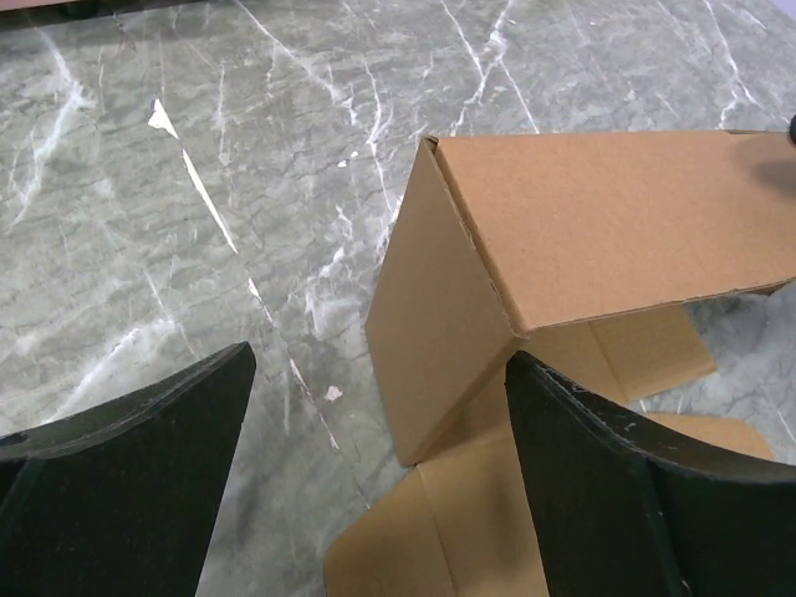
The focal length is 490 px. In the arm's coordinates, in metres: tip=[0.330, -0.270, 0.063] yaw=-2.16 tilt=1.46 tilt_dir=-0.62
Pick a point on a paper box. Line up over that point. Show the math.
Paper box: pixel (597, 224)
Spot straight below the gripper: (352, 411)
Gap right in the image ≈ 0.044 m
Gap up in the image ≈ 0.016 m
Image right, in the arm's axes = (cos(yaw), sin(yaw)) = (cos(-2.16), sin(-2.16)) = (-0.556, -0.831)
Image up, in the arm's axes = (-sin(yaw), cos(yaw)) = (0.831, -0.556)
Move = gap right · image right + gap up · image up = 0.044 · (-0.556, -0.831) + 0.016 · (0.831, -0.556) = (-0.011, -0.045) m
Target = tip + move = (0.330, -0.270) + (-0.011, -0.045) = (0.319, -0.315) m
Length of the move = √((-0.011)² + (-0.045)²) = 0.046 m
Lined up already (within 0.02 m)? 0.046 ≥ 0.02, so no
